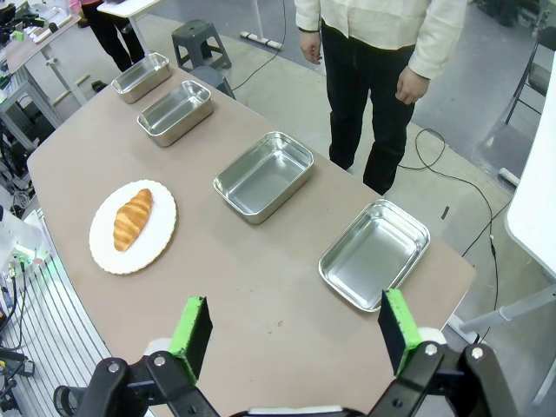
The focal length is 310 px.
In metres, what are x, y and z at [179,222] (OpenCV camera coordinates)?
(-0.207, 0.017, 0.632)

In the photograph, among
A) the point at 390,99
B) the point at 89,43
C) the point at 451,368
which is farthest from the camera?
the point at 89,43

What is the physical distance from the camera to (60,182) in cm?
74.8

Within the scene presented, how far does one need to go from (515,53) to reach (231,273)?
322.2 cm

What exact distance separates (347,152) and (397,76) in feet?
2.144

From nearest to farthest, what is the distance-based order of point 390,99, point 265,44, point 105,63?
point 390,99
point 265,44
point 105,63

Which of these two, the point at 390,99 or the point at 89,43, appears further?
the point at 89,43

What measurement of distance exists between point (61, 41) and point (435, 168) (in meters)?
5.086

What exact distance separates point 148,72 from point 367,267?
0.899 metres

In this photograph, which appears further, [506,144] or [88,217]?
[506,144]

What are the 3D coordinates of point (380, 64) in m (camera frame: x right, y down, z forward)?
(0.304, -0.446, 0.828)

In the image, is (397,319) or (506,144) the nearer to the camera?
(397,319)

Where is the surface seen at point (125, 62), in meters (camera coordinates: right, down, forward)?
(-1.210, -1.205, 2.073)

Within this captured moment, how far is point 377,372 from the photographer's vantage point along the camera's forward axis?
44.9cm

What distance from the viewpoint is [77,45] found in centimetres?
307.7

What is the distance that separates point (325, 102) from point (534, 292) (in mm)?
1722

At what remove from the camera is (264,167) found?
0.663 m

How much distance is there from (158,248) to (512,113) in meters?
2.415

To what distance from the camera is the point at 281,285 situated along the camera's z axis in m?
0.544

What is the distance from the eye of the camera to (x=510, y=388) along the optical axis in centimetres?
101.6

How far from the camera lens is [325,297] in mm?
524

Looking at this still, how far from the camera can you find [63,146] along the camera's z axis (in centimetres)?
82.1

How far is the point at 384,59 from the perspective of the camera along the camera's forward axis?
80.1 centimetres
